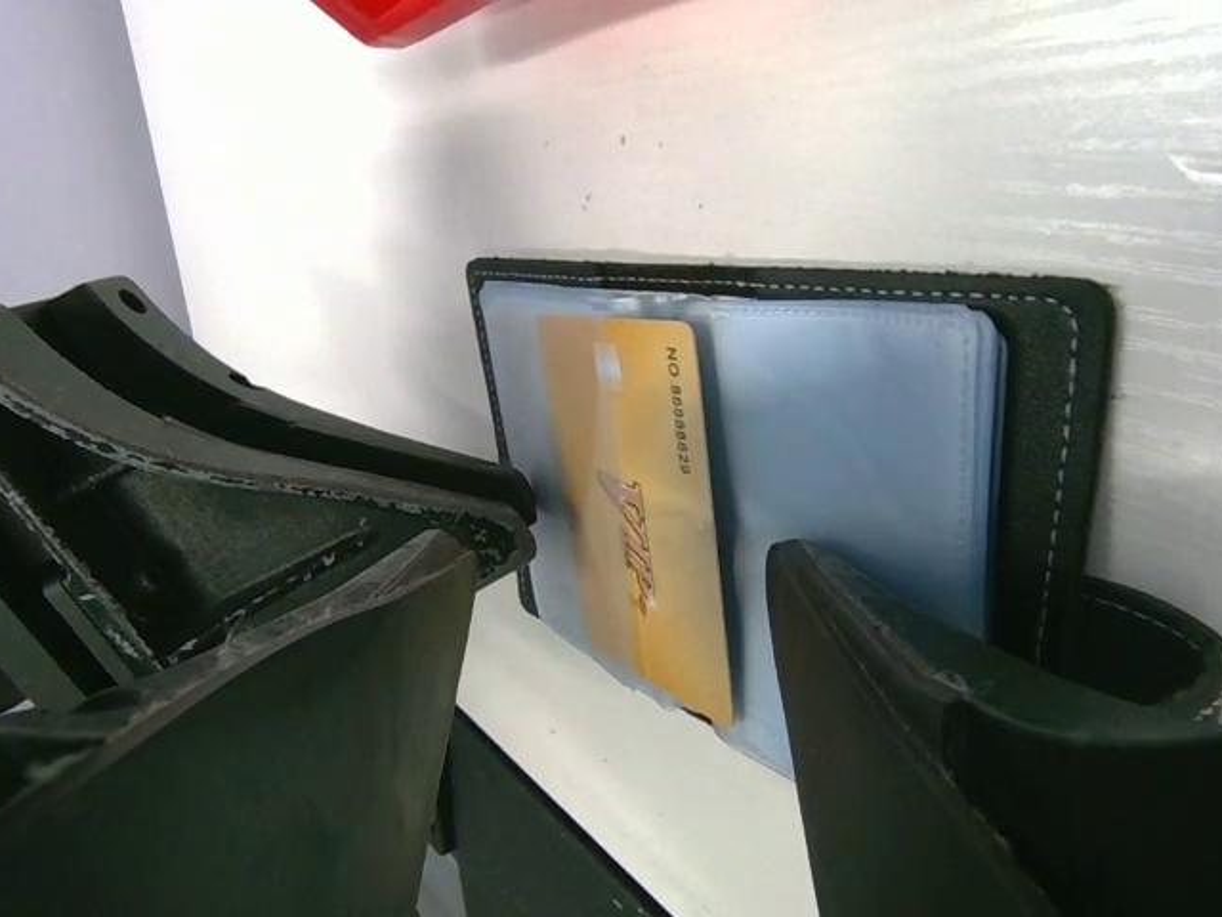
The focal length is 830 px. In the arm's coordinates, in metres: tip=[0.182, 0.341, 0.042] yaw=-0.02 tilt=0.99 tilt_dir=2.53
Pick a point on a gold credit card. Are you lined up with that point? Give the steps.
Gold credit card: at (640, 516)
Where the gripper would land if lowered vertically: (709, 521)
Error right in the picture: about -0.021 m
Error up in the picture: about -0.007 m
Picture right, in the arm's axes = (cos(yaw), sin(yaw)) = (cos(-0.02), sin(-0.02)) = (1.000, -0.020)
Picture up, in the arm's axes = (-sin(yaw), cos(yaw)) = (0.020, 1.000)
Move = error right * picture right + error up * picture up = -0.021 * (1.000, -0.020) + (-0.007) * (0.020, 1.000) = (-0.021, -0.007) m
Goal = tip + move = (0.182, 0.341) + (-0.021, -0.007) = (0.161, 0.334) m
Distance to move = sqrt((-0.021)^2 + (-0.007)^2) = 0.022 m
Lined up (within 0.02 m)? 0.022 >= 0.02, so no
